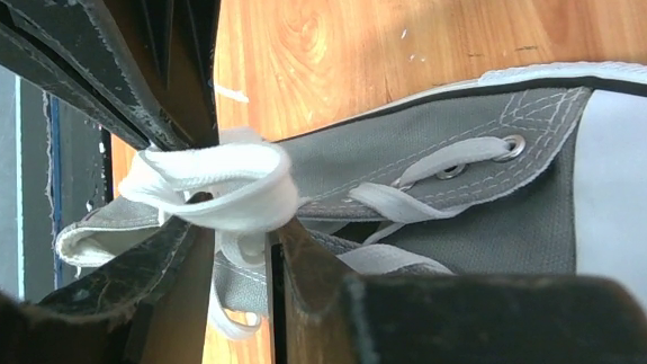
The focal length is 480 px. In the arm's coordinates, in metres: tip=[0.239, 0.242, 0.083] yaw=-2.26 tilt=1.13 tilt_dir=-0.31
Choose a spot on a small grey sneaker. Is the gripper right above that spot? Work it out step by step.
Small grey sneaker: at (545, 168)
Spot straight below the gripper: (237, 206)
Gap right in the image ≈ 0.080 m
Gap up in the image ≈ 0.009 m
Image right, in the arm's axes = (cos(yaw), sin(yaw)) = (cos(-2.26), sin(-2.26)) = (-0.636, -0.772)
Image up, in the arm's axes = (-sin(yaw), cos(yaw)) = (0.772, -0.636)
Move = gap right × image right + gap up × image up = 0.080 × (-0.636, -0.772) + 0.009 × (0.772, -0.636) = (-0.044, -0.067) m
New position = tip + move = (0.239, 0.242) + (-0.044, -0.067) = (0.195, 0.175) m
Distance to move = √((-0.044)² + (-0.067)²) = 0.080 m
Lined up (within 0.02 m)? 0.080 ≥ 0.02, so no
